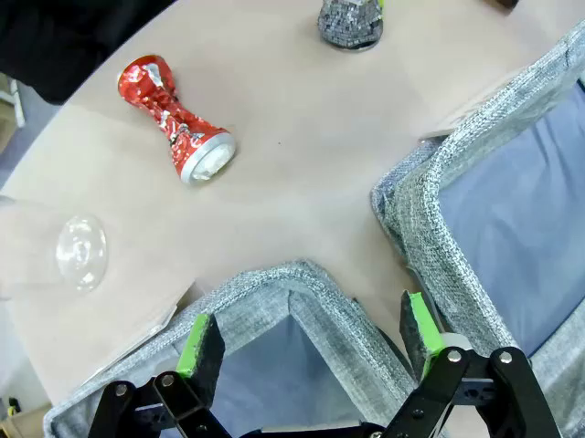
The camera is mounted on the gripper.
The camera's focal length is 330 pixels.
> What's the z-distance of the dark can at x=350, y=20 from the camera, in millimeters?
Its depth is about 221 millimeters.
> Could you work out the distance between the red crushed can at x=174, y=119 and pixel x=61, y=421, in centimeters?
Close to 27.8 centimeters.
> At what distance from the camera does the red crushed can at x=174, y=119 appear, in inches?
Approximately 8.9 inches.
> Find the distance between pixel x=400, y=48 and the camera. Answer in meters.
0.251 meters, roughly.
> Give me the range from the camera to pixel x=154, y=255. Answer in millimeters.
I'd say 271 millimeters.
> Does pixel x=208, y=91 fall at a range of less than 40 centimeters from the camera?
Yes
